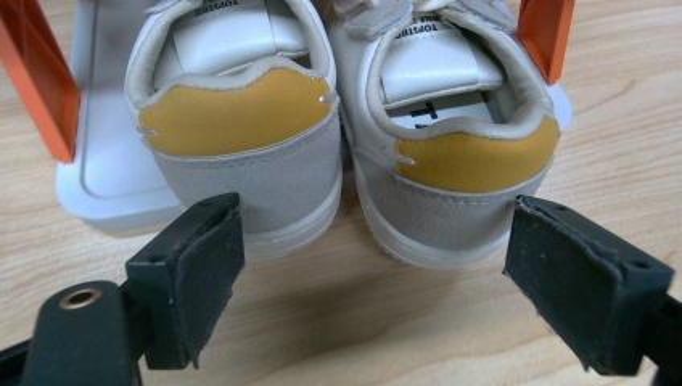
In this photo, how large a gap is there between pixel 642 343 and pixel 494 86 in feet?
0.23

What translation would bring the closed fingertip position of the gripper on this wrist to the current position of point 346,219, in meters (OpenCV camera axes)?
(-0.007, 0.004, 0.041)

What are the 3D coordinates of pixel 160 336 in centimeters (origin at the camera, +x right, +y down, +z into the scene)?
(-3.4, 2.7, 6.5)

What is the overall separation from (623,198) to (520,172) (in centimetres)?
12.7

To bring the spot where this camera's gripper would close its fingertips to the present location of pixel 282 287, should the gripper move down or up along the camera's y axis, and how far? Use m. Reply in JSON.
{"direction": "down", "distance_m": 0.030}

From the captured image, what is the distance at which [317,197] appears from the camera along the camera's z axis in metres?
0.10

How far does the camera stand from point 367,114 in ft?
0.29

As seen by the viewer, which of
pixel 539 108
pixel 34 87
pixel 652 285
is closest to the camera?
pixel 652 285

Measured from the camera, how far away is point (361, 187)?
0.337ft

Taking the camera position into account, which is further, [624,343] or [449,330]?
[449,330]

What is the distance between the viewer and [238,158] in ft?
0.26

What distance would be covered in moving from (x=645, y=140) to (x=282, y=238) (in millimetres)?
201

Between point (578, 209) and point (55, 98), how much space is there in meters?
0.24

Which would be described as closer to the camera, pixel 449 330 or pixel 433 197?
pixel 433 197

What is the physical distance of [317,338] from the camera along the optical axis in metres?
0.13

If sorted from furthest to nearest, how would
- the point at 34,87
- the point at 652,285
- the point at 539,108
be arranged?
the point at 34,87
the point at 539,108
the point at 652,285

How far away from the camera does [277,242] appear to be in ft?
0.34

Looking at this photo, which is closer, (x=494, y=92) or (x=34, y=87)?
(x=494, y=92)

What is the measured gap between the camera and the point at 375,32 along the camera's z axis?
0.307 feet

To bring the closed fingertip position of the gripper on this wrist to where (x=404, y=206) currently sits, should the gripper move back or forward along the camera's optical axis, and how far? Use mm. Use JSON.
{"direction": "back", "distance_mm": 22}

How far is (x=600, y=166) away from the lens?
17.5cm

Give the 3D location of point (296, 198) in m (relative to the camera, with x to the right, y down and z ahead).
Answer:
(-0.012, 0.001, 0.095)

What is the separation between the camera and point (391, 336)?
13.4 cm

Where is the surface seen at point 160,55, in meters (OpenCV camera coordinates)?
(-0.049, -0.037, 0.093)

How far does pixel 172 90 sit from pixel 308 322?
0.322 ft

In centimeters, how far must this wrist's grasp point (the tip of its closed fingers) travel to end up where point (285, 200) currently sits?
3.2

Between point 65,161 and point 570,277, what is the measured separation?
18.2cm
